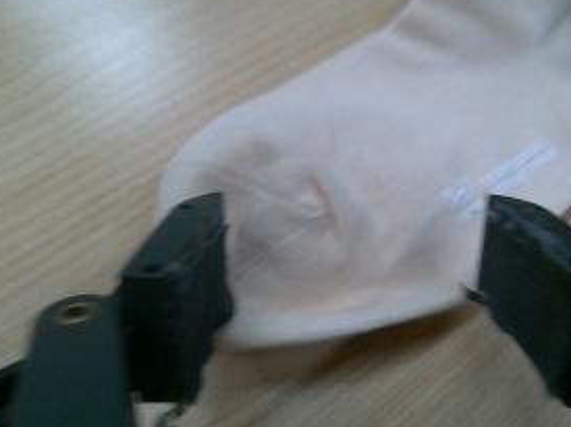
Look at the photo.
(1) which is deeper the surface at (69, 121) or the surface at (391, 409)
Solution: The surface at (69, 121).
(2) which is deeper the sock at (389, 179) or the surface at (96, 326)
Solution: The sock at (389, 179).
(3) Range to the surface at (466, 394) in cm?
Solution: Approx. 10.0 centimeters.
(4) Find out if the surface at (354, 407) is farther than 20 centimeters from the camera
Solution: Nope.
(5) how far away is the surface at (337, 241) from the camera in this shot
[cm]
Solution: Approx. 9.8 centimeters.
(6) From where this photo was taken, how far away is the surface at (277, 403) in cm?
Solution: Approx. 10.0 centimeters.
